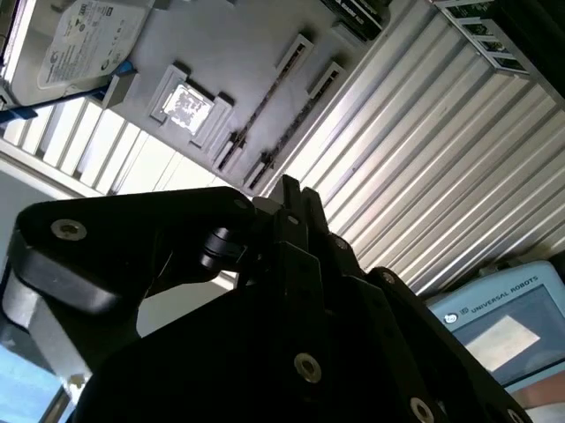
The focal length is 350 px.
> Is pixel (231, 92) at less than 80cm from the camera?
Yes.
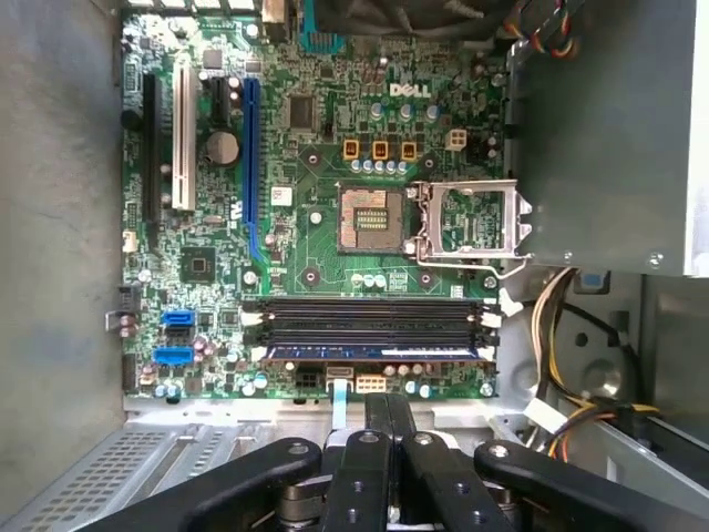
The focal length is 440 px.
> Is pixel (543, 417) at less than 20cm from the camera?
No.
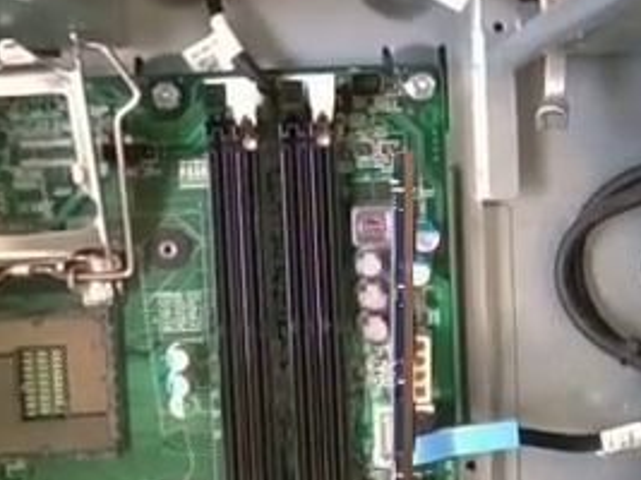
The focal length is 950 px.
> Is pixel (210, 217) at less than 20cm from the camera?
No.
